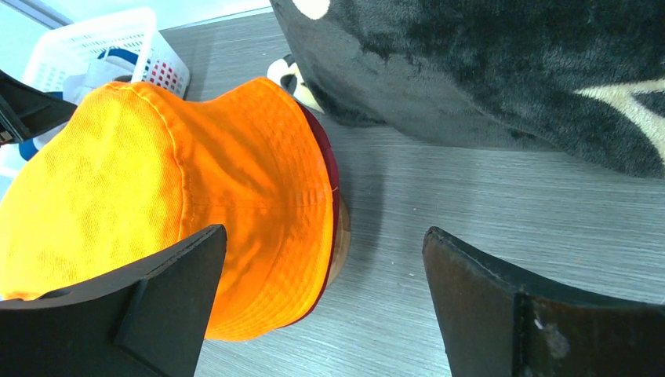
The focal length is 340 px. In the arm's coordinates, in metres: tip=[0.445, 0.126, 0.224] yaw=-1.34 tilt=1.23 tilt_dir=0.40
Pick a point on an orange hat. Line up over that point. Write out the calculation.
Orange hat: at (160, 165)
Spot straight below the gripper: (419, 272)
Gap right in the image: about -0.082 m
Gap up in the image: about 0.039 m
Image right, in the arm's axes = (cos(yaw), sin(yaw)) = (cos(-1.34), sin(-1.34)) = (0.229, -0.973)
Image up, in the arm's axes = (-sin(yaw), cos(yaw)) = (0.973, 0.229)
Move = gap right * image right + gap up * image up = -0.082 * (0.229, -0.973) + 0.039 * (0.973, 0.229) = (0.019, 0.089) m
Goal = tip + move = (0.445, 0.126) + (0.019, 0.089) = (0.464, 0.215) m
Distance to move = sqrt(0.019^2 + 0.089^2) = 0.091 m
Lined up before the move (within 0.02 m)? 0.091 >= 0.02, so no
